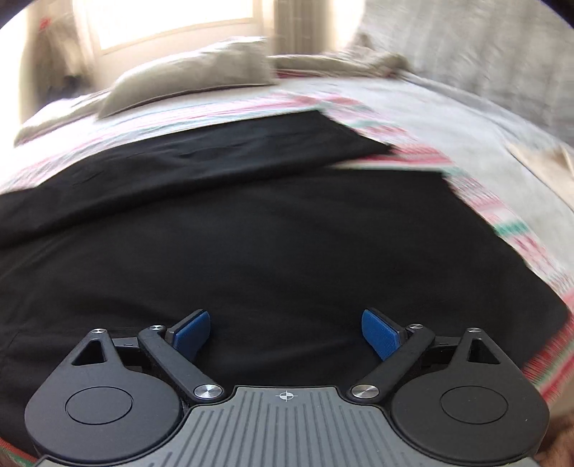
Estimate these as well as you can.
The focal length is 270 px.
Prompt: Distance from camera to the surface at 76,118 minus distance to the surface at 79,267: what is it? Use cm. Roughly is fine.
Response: Along the optical axis, the surface at 76,118 is offset behind the surface at 79,267 by 64 cm.

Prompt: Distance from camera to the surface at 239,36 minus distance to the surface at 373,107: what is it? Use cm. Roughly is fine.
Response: Along the optical axis, the surface at 239,36 is offset behind the surface at 373,107 by 128 cm.

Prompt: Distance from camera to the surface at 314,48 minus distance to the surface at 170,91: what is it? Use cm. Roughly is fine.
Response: Along the optical axis, the surface at 314,48 is offset behind the surface at 170,91 by 123 cm.

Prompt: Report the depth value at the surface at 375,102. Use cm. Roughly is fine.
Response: The distance between the lens and the surface at 375,102 is 56 cm.

